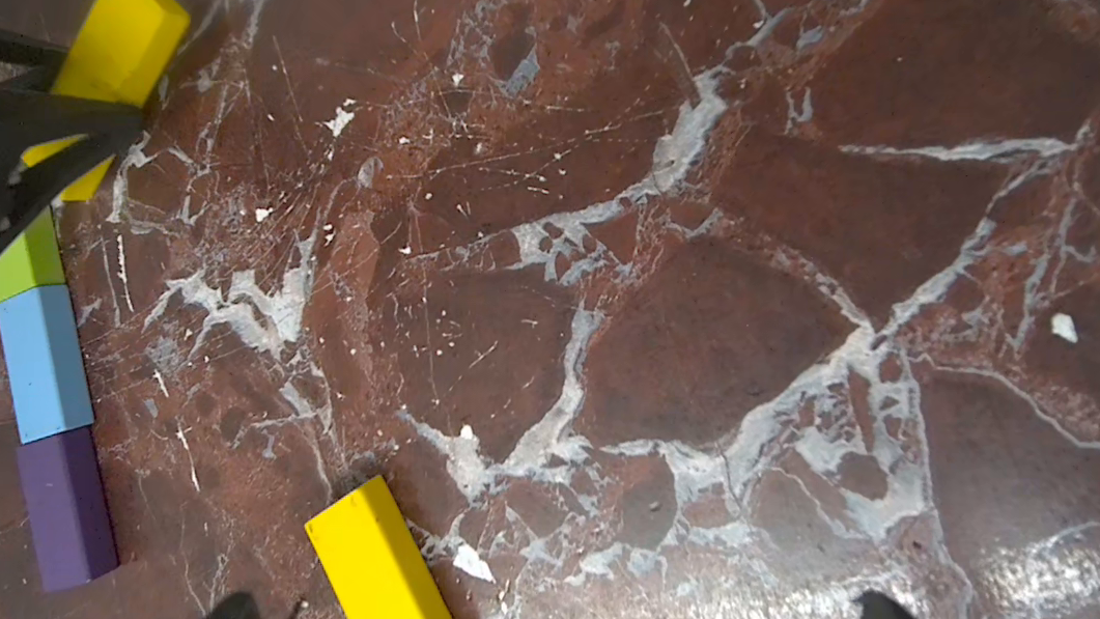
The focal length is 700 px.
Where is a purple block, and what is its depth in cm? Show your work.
Location: (53, 460)
Edges: (28, 517), (105, 501)
Size in the image = √((105 - 28)² + (517 - 501)²) = 79 px
Real size ≈ 3.3 cm
Distance = focal length · real size / size in the image = 700 · 3.3 / 79 = 29.2 cm
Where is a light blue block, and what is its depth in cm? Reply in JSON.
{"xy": [39, 327], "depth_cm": 30.6}
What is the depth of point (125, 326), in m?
0.31
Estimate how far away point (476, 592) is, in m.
0.25
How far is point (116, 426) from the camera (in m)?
0.31
